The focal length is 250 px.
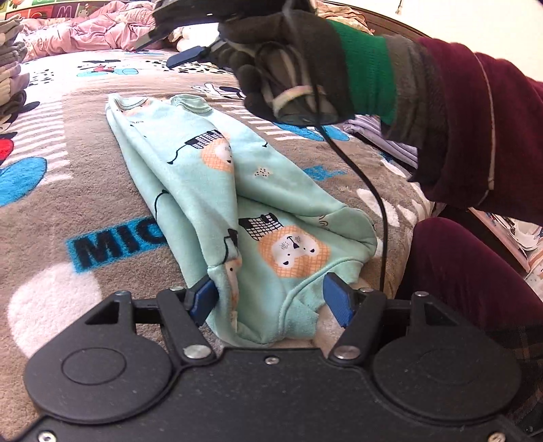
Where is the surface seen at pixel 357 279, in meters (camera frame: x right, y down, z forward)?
(0.069, 0.050, 0.197)

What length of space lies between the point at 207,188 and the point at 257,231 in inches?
2.13

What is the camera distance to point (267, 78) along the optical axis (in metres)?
0.159

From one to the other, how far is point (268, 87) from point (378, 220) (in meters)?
0.221

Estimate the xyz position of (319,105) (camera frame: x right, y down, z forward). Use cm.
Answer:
(3.1, -7.6, 15.6)

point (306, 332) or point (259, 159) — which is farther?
point (259, 159)

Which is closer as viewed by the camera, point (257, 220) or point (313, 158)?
point (257, 220)

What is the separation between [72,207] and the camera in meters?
0.154

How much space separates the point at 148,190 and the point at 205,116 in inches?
8.34

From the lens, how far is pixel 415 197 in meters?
0.435

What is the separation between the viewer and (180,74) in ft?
1.968

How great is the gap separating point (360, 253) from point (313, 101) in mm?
137

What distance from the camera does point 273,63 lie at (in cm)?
15.3

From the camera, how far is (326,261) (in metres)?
0.207

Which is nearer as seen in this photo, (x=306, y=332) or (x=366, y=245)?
(x=306, y=332)

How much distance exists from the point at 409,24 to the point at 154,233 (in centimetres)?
141.1

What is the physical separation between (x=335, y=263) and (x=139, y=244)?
0.153 m

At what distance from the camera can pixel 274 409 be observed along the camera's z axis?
42 millimetres

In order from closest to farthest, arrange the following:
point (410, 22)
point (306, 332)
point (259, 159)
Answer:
point (306, 332) → point (259, 159) → point (410, 22)

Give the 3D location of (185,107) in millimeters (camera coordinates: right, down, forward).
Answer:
(-125, -159, 322)

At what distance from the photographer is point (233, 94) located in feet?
1.847

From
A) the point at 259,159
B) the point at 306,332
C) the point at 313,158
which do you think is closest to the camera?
the point at 306,332

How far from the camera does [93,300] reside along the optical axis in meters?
0.114
